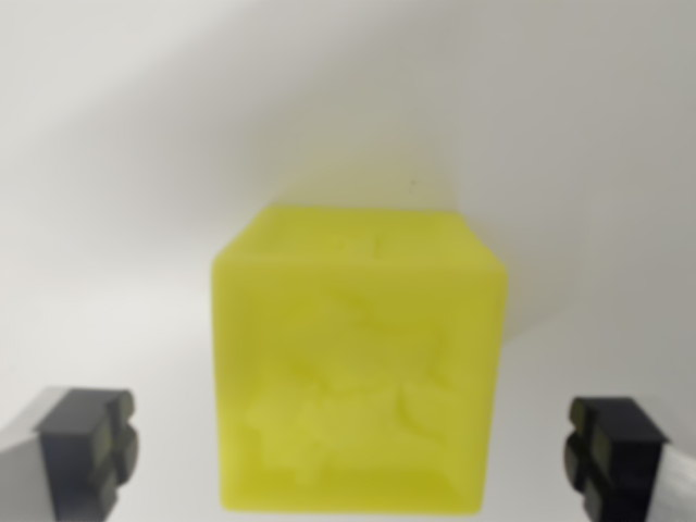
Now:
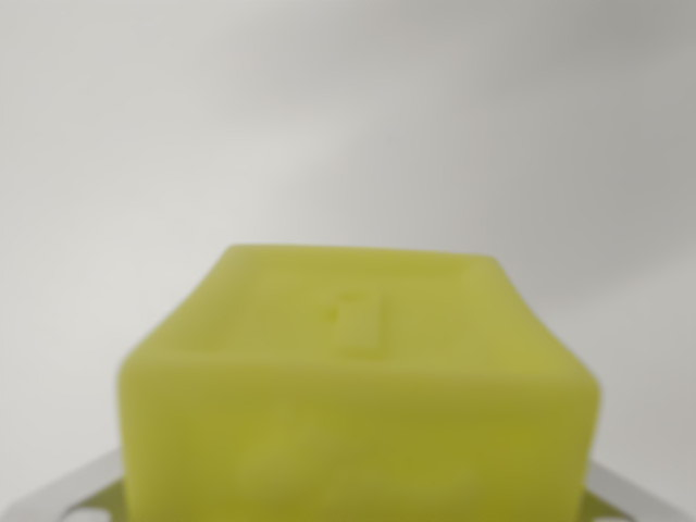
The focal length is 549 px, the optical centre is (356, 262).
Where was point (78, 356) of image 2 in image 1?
out of view
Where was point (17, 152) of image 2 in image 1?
out of view
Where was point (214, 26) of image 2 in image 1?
out of view
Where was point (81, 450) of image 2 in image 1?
out of view
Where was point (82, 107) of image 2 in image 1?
out of view
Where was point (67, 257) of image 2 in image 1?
out of view
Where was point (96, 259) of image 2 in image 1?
out of view
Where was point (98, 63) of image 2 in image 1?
out of view
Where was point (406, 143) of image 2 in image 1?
[452, 194]
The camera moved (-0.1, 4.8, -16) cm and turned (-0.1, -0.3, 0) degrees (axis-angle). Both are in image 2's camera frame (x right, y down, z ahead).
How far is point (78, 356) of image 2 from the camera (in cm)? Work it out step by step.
Same point in image 1: out of view, so can't triangulate
Depth by eye ~ 34.7 cm
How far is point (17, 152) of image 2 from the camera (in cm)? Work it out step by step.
Same point in image 1: out of view, so can't triangulate
Depth by eye ~ 31.0 cm
